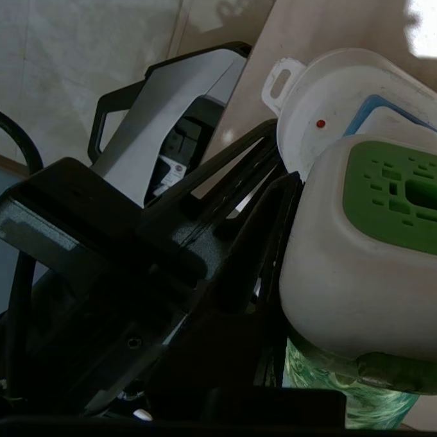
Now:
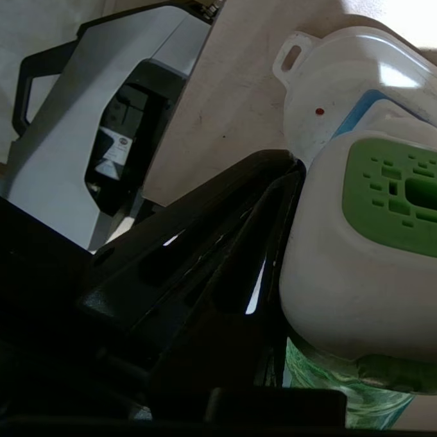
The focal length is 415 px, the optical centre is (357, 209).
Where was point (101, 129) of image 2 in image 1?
[160, 157]
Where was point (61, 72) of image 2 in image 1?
[130, 107]
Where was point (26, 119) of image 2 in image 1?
[99, 148]
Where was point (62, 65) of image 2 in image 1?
[131, 101]
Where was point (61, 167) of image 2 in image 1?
[125, 192]
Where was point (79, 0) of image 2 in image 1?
[149, 45]
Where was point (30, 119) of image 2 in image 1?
[102, 148]
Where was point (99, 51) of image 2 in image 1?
[162, 89]
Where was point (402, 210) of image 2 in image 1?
on the gripper
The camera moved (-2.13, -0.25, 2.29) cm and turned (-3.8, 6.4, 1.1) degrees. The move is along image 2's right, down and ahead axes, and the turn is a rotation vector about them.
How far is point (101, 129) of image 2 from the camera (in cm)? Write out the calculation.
In image 1: (160, 157)
Lens distortion: small
Without the rotation = (160, 157) rotated by (3.8, -6.4, -1.1) degrees = (96, 129)
Disparity in x = 96 - 101 = -5 px, too small to triangulate
Depth by eye ≈ 73.9 cm
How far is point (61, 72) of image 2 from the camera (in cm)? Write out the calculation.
In image 1: (130, 107)
Lens distortion: small
Without the rotation = (130, 107) rotated by (3.8, -6.4, -1.1) degrees = (58, 74)
Disparity in x = 58 - 61 = -3 px, too small to triangulate
Depth by eye ≈ 66.8 cm
